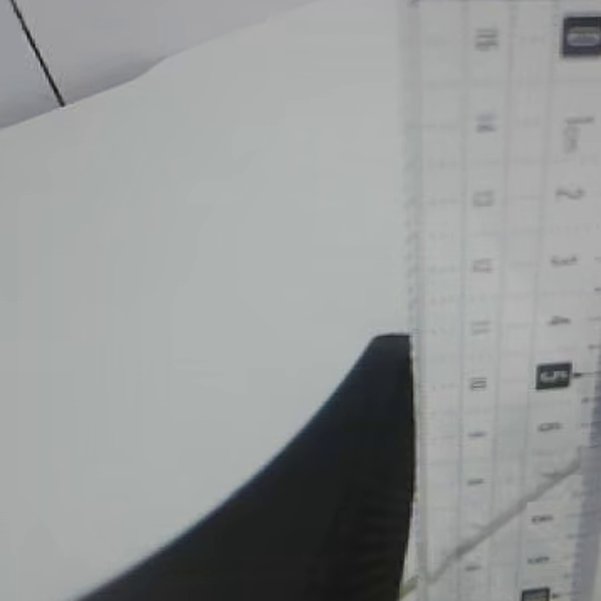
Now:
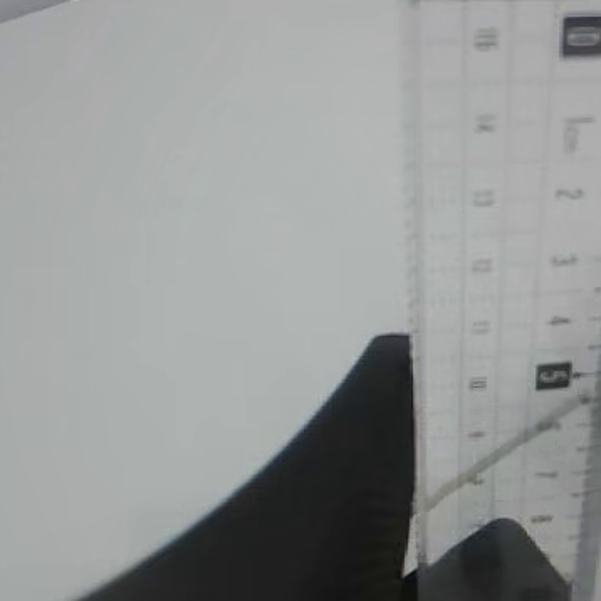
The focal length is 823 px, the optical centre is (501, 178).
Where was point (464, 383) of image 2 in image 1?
moved
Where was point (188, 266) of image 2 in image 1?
[172, 375]
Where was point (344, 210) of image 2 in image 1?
[317, 316]
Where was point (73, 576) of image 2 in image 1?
out of view
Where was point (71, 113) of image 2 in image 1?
[60, 223]
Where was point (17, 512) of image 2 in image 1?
out of view
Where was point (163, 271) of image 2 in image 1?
[148, 381]
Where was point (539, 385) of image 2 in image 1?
moved
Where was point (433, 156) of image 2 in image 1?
moved
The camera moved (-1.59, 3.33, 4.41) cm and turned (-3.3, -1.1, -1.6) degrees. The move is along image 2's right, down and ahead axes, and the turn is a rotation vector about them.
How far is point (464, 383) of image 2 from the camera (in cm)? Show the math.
Match in image 1: it moved, so can't triangulate
Depth by eye ≈ 11.9 cm
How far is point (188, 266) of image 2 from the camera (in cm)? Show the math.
Match in image 1: (172, 375)
Lens distortion: small
Without the rotation = (172, 375) rotated by (3.3, 1.1, 1.6) degrees = (189, 315)
Disparity in y = 315 - 266 = 49 px
Pixels from centre = 315 - 178 = 137 px
Depth = (focal length × move down - pixels from centre × move ahead) / disparity = (823 × 3.33 - 137 × 4.41) / 49 = (2740.59 - 604.17) / 49 = 2136.42 / 49 = 43.6 cm
